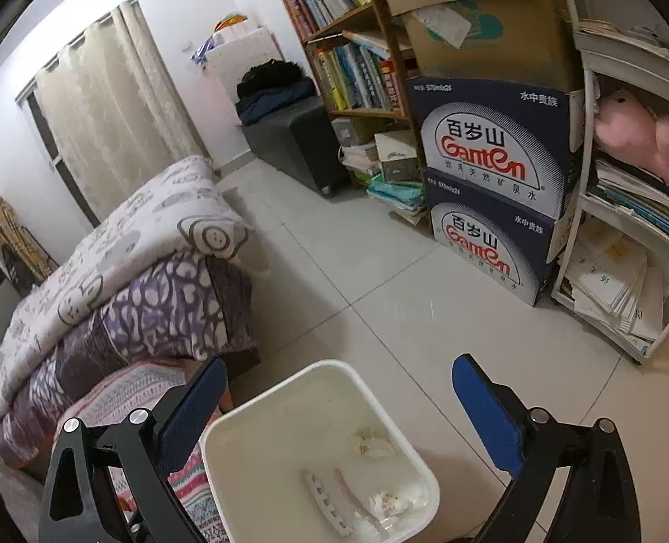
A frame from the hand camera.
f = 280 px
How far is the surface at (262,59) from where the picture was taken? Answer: around 1448 millimetres
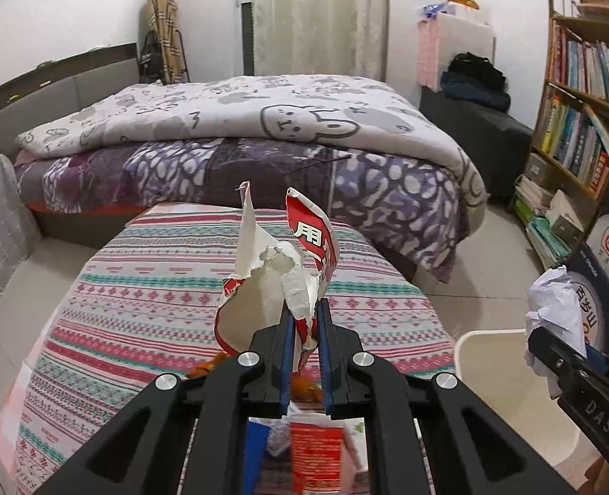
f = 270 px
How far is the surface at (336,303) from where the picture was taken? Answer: around 345 millimetres
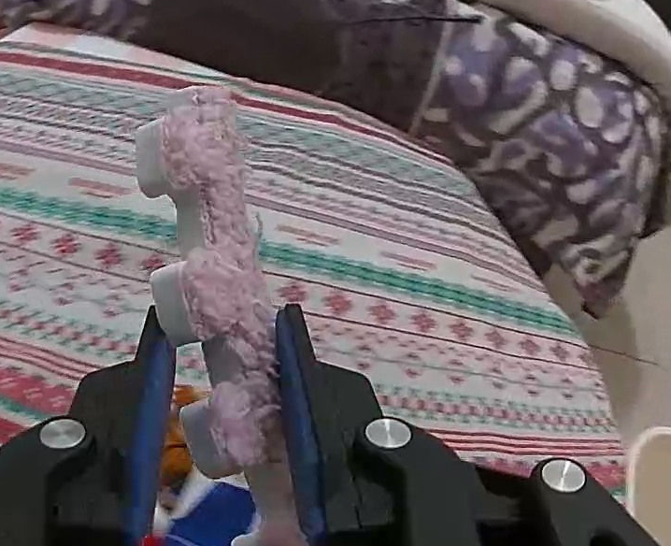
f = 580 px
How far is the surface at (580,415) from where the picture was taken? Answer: around 359 millimetres
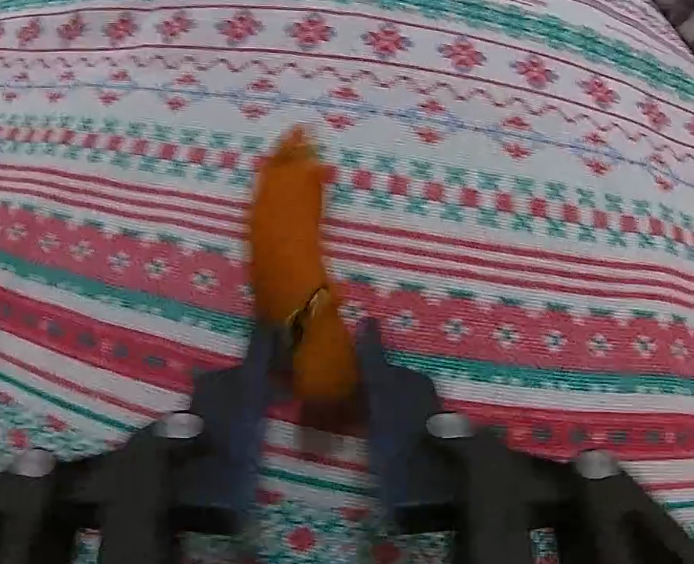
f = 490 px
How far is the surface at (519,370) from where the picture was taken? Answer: around 128 millimetres
